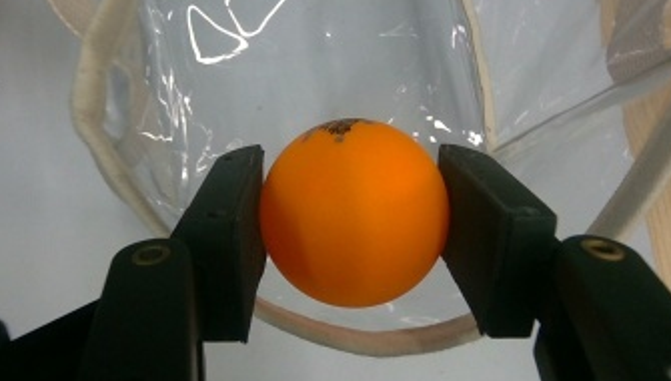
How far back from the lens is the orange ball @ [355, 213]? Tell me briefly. 8.7 cm.
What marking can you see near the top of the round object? A dark printed mark
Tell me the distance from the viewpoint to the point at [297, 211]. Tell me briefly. 9.1 cm.
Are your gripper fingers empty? No, they are holding something between them.
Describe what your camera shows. Two dark gripper fingers hold an orange ball above a clear plastic bag with beige edging.
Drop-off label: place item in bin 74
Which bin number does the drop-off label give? Bin 74
